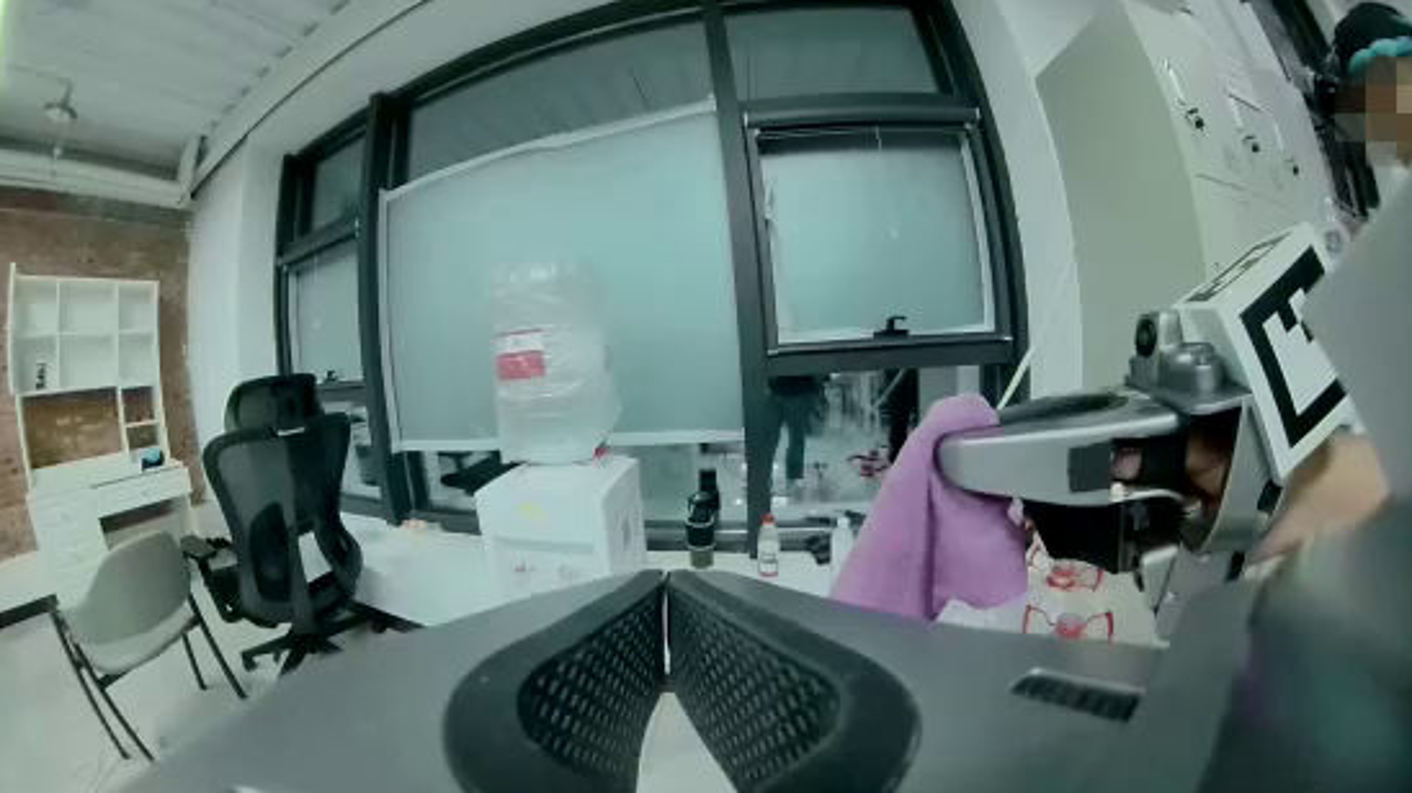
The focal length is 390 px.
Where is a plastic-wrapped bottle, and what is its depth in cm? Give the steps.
Position in the image: (555, 387)
Opposite edges: (557, 266), (557, 462)
Size in the image = 462 - 266 = 196 px
Physical size: about 40.6 cm
Depth = focal length * physical size / size in the image = 390 * 40.6 / 196 = 80.8 cm
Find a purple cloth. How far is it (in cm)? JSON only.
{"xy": [931, 544], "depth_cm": 16.2}
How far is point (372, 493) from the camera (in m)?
1.851
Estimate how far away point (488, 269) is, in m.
1.486
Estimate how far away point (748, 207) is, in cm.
118.2
